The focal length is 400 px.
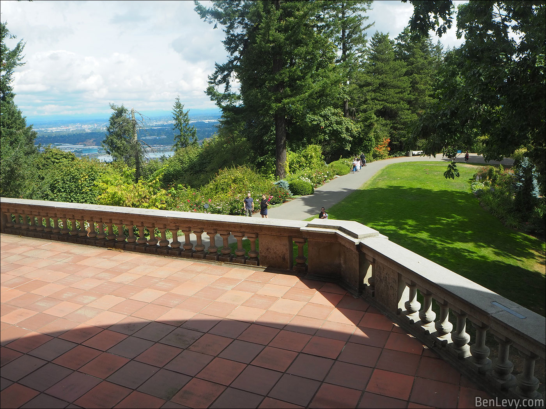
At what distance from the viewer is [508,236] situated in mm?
16484

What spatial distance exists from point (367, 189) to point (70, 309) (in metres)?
22.5

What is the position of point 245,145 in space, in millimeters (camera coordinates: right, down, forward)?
(-2261, -4890, 33094)

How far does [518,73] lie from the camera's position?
7992 mm

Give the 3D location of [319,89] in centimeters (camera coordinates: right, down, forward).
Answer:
(292, -730, 2541)

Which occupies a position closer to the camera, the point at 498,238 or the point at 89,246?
the point at 89,246

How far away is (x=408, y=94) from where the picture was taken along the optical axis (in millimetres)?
48500

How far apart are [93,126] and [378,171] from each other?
2121 inches

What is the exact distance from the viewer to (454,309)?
3510 mm

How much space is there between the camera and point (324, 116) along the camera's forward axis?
125 feet

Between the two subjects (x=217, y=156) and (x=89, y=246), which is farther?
(x=217, y=156)

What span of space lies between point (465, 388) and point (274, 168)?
27426mm

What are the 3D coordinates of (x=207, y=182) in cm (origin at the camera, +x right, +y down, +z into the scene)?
(-485, -166, 2973)

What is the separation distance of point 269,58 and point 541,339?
26.1m

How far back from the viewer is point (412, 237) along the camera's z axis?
15.0 metres

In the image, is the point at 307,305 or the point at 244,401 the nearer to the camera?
the point at 244,401

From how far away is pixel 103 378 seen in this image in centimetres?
337

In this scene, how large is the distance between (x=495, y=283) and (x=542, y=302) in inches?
46.7

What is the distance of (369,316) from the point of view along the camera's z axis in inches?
177

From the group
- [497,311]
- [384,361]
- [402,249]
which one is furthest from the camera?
[402,249]

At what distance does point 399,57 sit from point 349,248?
54.2 m

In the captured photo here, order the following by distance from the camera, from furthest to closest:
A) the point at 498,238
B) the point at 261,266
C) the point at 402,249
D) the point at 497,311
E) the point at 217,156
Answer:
1. the point at 217,156
2. the point at 498,238
3. the point at 261,266
4. the point at 402,249
5. the point at 497,311

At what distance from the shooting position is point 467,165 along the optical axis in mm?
34938
